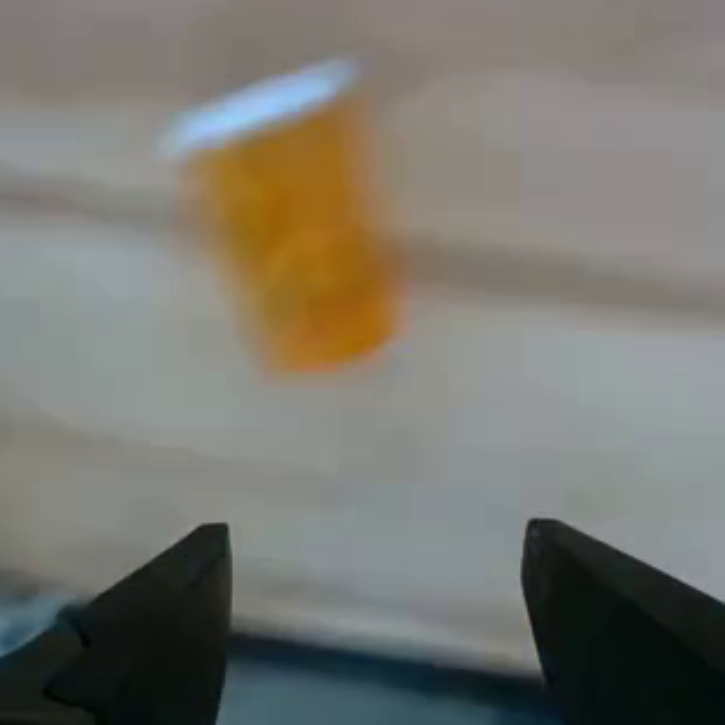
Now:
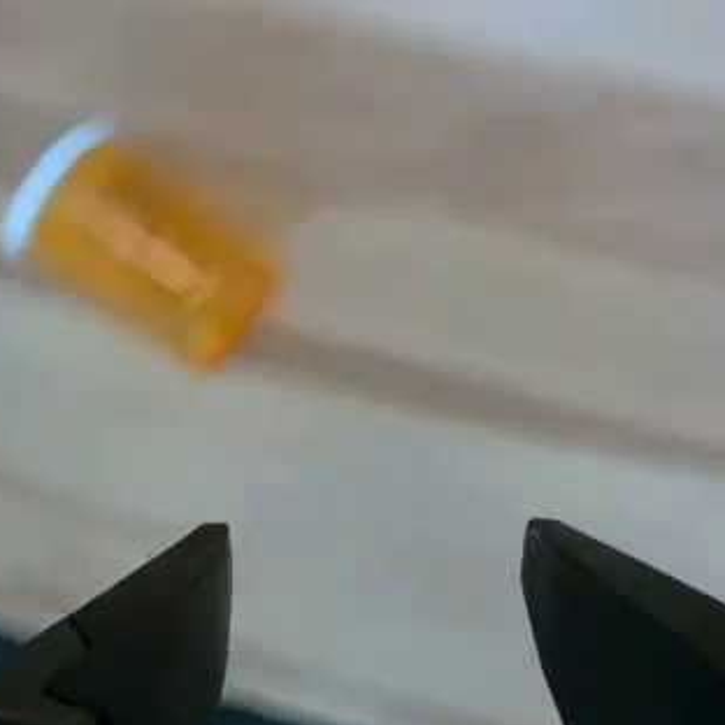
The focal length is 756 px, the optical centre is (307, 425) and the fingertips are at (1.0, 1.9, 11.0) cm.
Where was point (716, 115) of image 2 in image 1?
out of view
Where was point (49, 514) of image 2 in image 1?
[128, 473]
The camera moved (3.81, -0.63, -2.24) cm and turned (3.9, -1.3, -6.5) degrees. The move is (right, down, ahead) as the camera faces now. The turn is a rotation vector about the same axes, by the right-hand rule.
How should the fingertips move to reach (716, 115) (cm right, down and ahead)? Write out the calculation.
Same point in image 1: out of view, so can't triangulate
Depth ≈ 20.0 cm
Right of the camera ≈ 11.0 cm
Down from the camera ≈ -8.3 cm
From the fingertips = (right, down, depth) - fingertips = (11.0, -8.3, 20.0) - (1.0, 1.9, 11.0) = (10.0, -10.2, 9.0) cm
Would the fingertips close on that exact spot? no
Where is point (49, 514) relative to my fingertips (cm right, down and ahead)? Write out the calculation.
Same point in image 1: (128, 473)
Lens distortion: small
Corrected for the turn = (128, 473) rotated by (-3.9, 1.3, 6.5) degrees = (138, 505)
Parallax in x = 138 - 49 = 89 px
Pixels from centre = 138 - 307 = -169 px
Depth = (focal length * move right - pixels from centre * move ahead) / parallax = (756 * 3.81 - (-169) * (-2.24)) / 89 = (2880.36 - 378.56) / 89 = 2501.8 / 89 = 28.1 cm
Right of the camera = (x - centre x) * depth / focal length = (49 - 307) * 28.1 / 756 = -9.6 cm
Down from the camera = (y - centre y) * depth / focal length = (514 - 425) * 28.1 / 756 = 3.3 cm
From the fingertips = (right, down, depth) - fingertips = (-9.6, 3.3, 28.1) - (1.0, 1.9, 11.0) = (-10.6, 1.4, 17.1) cm
Would the fingertips close on that exact spot? no
